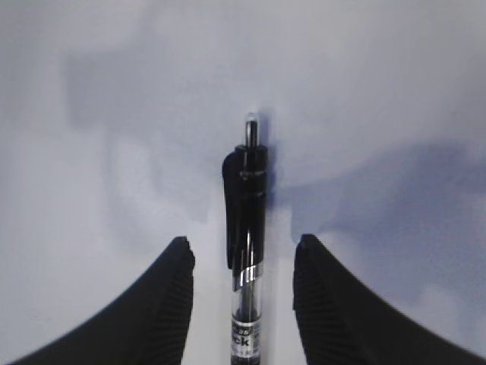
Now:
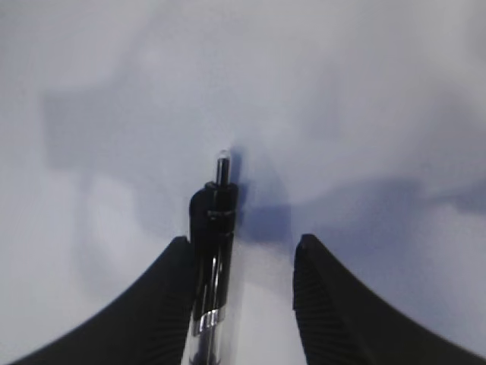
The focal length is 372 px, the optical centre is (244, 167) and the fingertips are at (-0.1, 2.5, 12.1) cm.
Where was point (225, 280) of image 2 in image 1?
[261, 238]
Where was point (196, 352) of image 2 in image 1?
[238, 307]
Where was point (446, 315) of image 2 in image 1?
out of view
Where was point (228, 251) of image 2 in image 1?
[261, 210]
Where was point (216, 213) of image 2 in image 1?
[247, 173]
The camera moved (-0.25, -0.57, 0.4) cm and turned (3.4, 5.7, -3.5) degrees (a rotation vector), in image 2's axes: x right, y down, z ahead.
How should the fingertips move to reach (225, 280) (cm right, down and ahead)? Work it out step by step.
Match in image 1: (261, 238)
Lens distortion: small
Corrected for the turn = (261, 238) rotated by (-3.4, -5.7, 3.5) degrees = (219, 261)
Shift in y = 261 − 280 = -19 px
Pixels from centre = 261 − 167 = 94 px
Depth = (focal length × move down − pixels from centre × move ahead) / shift = (372 × (-0.57) − 94 × 0.4) / (-19) = (-212.04 − 37.6) / (-19) = -249.64 / (-19) = 13.1 cm
Right of the camera = (x − centre x) × depth / focal length = (225 − 244) × 13.1 / 372 = -0.7 cm
Down from the camera = (y − centre y) × depth / focal length = (280 − 167) × 13.1 / 372 = 4.0 cm
Offset = (right, down, depth) − fingertips = (-0.7, 4.0, 13.1) − (-0.1, 2.5, 12.1) = (-0.6, 1.5, 1.0) cm
Between the fingers? maybe
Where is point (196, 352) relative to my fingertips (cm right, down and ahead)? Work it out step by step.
Match in image 1: (238, 307)
Lens distortion: small
Corrected for the turn = (238, 307) rotated by (-3.4, -5.7, 3.5) degrees = (191, 332)
Shift in y = 332 − 352 = -20 px
Pixels from centre = 332 − 167 = 165 px
Depth = (focal length × move down − pixels from centre × move ahead) / shift = (372 × (-0.57) − 165 × 0.4) / (-20) = (-212.04 − 66) / (-20) = -278.04 / (-20) = 13.9 cm
Right of the camera = (x − centre x) × depth / focal length = (196 − 244) × 13.9 / 372 = -1.8 cm
Down from the camera = (y − centre y) × depth / focal length = (352 − 167) × 13.9 / 372 = 6.9 cm
Offset = (right, down, depth) − fingertips = (-1.8, 6.9, 13.9) − (-0.1, 2.5, 12.1) = (-1.7, 4.4, 1.8) cm
Between the fingers? no
